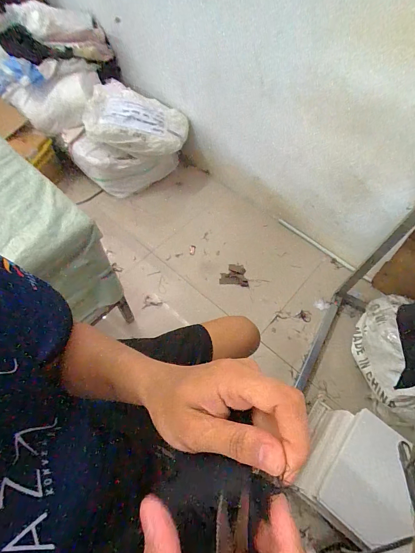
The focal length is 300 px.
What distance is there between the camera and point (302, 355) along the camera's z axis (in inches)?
43.57

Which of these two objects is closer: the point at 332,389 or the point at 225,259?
the point at 332,389

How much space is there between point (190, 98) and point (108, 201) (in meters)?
0.560

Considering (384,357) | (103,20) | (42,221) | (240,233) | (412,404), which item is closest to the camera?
(42,221)

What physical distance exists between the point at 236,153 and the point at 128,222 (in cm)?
59.3

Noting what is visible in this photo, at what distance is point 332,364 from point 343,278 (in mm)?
385

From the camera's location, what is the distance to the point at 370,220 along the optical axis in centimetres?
111.9

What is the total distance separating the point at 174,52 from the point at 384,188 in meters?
0.863

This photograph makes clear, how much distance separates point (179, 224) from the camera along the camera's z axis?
1.382 meters

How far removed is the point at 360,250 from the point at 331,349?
41.7 centimetres

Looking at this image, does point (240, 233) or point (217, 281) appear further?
point (240, 233)

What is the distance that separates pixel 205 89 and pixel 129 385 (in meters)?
1.214

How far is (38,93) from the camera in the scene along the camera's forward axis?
3.500 ft

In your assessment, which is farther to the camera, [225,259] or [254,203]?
[254,203]

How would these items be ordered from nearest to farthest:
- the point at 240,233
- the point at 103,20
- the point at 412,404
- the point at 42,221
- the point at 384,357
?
the point at 42,221 → the point at 412,404 → the point at 384,357 → the point at 103,20 → the point at 240,233

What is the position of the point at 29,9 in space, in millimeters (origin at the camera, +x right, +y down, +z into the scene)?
(-579, -871, 966)

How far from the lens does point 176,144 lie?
121.2 cm

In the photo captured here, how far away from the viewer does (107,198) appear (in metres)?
1.329

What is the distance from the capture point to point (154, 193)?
140.3cm

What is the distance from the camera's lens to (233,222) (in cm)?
143.1

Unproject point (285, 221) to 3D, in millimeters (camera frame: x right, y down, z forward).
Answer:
(373, -263, 1407)

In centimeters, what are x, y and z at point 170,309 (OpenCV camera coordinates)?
(-14.6, 13.0, 116.5)

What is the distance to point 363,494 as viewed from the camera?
2.339ft
